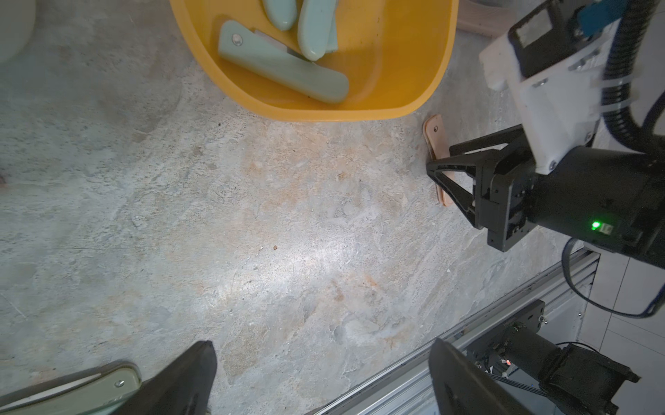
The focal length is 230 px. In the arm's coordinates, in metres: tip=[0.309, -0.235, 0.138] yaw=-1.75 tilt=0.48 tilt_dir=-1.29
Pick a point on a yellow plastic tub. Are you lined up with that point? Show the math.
Yellow plastic tub: at (396, 36)
Where the gripper would land: (264, 243)
Error right in the picture ≈ 0.108 m
Error up in the picture ≈ 0.154 m
Picture right, in the arm's axes = (cos(yaw), sin(yaw)) = (cos(-1.75), sin(-1.75)) = (-0.178, -0.984)
Picture up, in the arm's axes = (-sin(yaw), cos(yaw)) = (0.984, -0.178)
Move = error right × picture right + error up × picture up = 0.108 × (-0.178, -0.984) + 0.154 × (0.984, -0.178) = (0.132, -0.134) m
New position = tip + move = (0.309, -0.235) + (0.132, -0.134) = (0.441, -0.369) m
Distance to move = √(0.132² + (-0.134)²) = 0.188 m
Lined up (within 0.02 m)? 0.188 ≥ 0.02, so no
